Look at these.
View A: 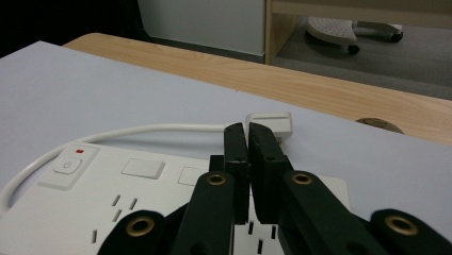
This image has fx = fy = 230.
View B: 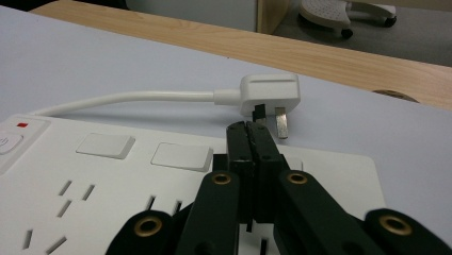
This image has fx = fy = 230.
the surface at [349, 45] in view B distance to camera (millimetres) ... 1381
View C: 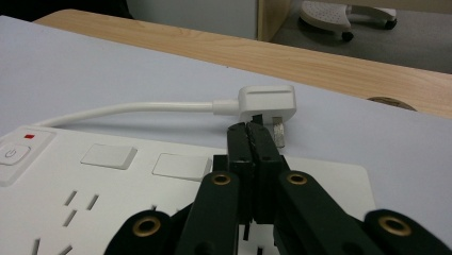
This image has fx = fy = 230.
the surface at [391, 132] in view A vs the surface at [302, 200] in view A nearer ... surface at [302, 200] in view A
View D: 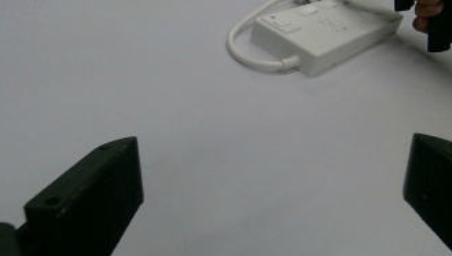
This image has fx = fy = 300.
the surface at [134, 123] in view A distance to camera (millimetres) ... 238
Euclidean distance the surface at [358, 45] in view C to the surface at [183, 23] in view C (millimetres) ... 1086
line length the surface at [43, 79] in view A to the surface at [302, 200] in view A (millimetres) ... 387
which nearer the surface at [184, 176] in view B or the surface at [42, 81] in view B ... surface at [184, 176] in view B
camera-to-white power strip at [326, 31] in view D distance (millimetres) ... 322
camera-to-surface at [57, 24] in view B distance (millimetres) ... 296
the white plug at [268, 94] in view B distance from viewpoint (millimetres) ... 133
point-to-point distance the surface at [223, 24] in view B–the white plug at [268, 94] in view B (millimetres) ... 1364
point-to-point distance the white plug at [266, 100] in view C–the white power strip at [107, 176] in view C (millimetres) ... 97
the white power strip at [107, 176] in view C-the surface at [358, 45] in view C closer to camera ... white power strip at [107, 176] in view C
